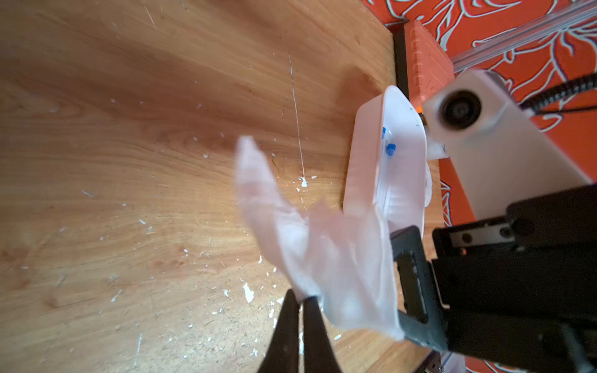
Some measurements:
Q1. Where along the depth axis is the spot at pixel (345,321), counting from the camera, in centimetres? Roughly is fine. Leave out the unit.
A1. 9

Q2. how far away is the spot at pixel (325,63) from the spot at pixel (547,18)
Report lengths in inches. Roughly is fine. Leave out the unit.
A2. 25

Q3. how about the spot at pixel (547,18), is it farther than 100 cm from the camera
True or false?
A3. False.

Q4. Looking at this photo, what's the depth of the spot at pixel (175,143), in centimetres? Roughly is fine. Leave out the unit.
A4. 19

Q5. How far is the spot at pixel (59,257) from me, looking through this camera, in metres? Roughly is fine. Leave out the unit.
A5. 0.14

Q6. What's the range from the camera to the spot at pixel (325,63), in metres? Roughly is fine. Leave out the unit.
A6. 0.34

